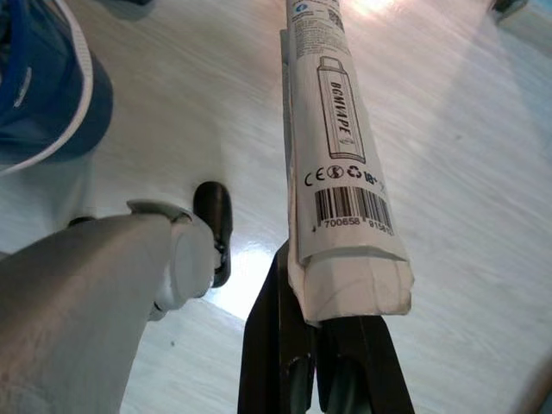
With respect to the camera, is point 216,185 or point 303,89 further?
point 216,185

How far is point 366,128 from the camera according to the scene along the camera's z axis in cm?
11.1

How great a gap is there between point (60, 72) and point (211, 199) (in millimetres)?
301

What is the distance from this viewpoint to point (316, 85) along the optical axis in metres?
0.12

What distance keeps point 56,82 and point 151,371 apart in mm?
542

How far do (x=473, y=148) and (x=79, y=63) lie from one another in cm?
67.8

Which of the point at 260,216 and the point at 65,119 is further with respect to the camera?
the point at 260,216

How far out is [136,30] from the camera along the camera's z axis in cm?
62.0

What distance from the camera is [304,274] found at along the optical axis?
7.7 cm

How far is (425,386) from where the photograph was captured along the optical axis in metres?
0.71

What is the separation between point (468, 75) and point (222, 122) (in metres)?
0.48

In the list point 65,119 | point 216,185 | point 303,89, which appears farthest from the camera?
point 216,185

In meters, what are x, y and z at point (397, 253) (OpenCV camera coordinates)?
(0.027, 0.011, 0.078)

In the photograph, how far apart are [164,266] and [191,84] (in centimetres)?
47.5

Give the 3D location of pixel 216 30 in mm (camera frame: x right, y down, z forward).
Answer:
(-110, -318, 645)

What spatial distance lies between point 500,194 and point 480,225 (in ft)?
0.24

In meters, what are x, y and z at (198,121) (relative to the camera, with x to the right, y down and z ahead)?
(-0.143, -0.150, 0.644)

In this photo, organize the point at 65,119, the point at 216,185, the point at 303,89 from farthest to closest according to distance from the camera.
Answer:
the point at 216,185
the point at 65,119
the point at 303,89

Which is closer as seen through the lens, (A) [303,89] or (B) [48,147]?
(A) [303,89]

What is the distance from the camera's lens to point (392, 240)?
79mm

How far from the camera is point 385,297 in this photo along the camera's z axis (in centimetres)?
7.1

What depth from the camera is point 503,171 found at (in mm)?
688

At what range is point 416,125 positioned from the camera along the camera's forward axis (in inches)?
26.59
